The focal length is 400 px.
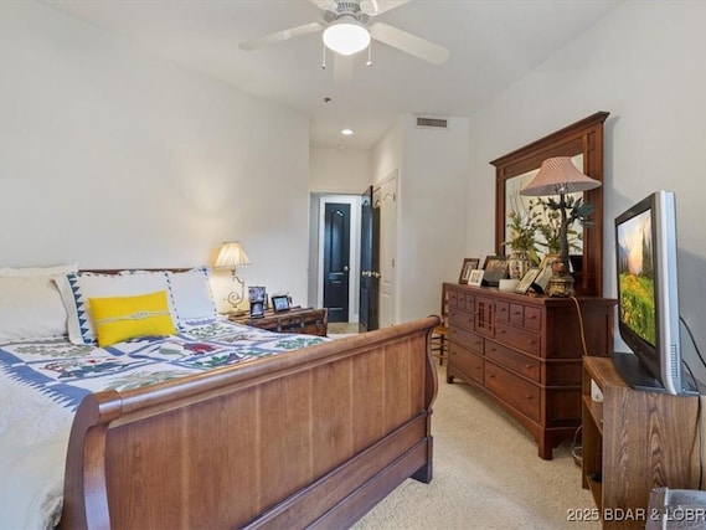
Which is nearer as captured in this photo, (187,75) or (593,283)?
(593,283)

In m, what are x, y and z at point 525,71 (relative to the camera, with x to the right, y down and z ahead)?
(1.47, -1.65, 3.42)

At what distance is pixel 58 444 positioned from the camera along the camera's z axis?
3.43 ft

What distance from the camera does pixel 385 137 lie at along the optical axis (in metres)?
5.26

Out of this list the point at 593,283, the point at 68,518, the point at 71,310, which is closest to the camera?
the point at 68,518

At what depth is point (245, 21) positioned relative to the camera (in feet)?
8.85

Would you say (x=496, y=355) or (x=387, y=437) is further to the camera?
(x=496, y=355)

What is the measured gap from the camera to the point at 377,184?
18.3 ft

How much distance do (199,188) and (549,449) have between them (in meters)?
3.29

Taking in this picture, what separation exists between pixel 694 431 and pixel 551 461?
1096mm

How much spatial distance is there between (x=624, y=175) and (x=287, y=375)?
7.80ft

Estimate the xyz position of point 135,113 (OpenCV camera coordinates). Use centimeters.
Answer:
(-168, -117, 305)

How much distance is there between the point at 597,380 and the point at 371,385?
933 millimetres

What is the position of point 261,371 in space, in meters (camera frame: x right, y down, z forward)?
(-0.28, 0.33, 1.23)

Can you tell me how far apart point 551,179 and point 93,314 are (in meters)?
2.83

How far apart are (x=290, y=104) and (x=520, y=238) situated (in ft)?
8.98

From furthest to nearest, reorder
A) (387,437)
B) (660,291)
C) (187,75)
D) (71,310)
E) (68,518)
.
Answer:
(187,75) > (71,310) > (387,437) > (660,291) > (68,518)

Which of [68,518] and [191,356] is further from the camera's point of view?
[191,356]

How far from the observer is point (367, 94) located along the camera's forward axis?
3975 mm

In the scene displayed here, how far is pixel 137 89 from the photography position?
3.05m

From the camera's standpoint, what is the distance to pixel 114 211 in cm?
293

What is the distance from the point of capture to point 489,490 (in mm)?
2036

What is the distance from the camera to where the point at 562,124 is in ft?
10.0
